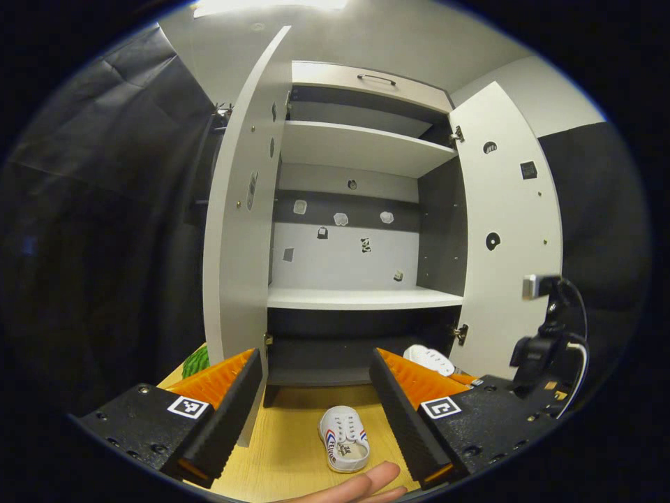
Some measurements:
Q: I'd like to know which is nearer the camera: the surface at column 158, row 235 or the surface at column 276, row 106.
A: That would be the surface at column 276, row 106.
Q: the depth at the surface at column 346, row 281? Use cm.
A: It's about 72.5 cm away.
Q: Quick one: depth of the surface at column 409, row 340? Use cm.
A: Its depth is about 63.1 cm.
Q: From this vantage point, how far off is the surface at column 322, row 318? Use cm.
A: The depth is 67.1 cm.
